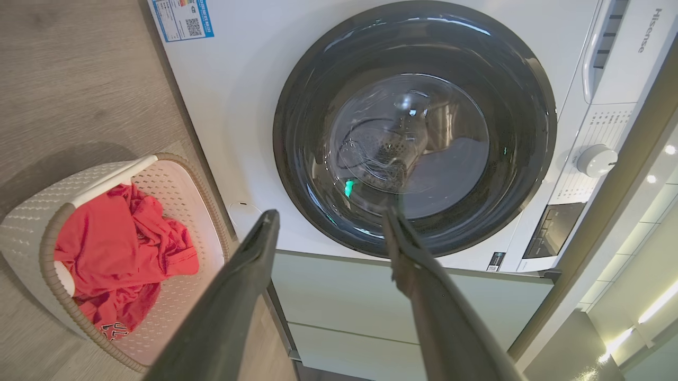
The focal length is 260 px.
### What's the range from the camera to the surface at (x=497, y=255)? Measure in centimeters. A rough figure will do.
57

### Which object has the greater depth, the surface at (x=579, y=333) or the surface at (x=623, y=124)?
surface at (x=579, y=333)

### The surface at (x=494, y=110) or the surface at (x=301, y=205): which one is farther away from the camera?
surface at (x=301, y=205)

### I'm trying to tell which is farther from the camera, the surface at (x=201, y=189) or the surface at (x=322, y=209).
surface at (x=322, y=209)

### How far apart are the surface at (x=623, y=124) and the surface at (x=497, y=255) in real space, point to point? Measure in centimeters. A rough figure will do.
33

